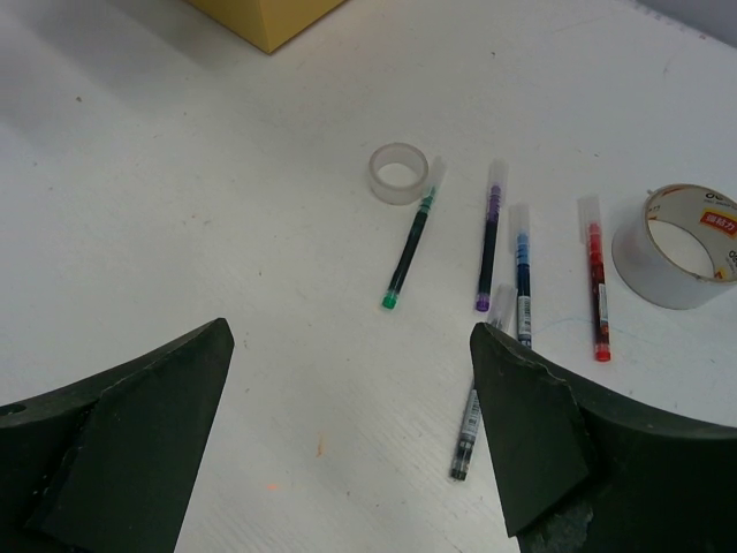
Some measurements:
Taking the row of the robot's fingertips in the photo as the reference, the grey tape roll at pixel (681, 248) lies above it.
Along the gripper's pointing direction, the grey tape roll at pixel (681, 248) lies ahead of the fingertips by 6.7 in.
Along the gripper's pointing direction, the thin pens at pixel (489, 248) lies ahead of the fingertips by 6.4 in.
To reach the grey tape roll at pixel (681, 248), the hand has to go right.
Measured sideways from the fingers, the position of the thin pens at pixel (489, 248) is 3.9 in right.
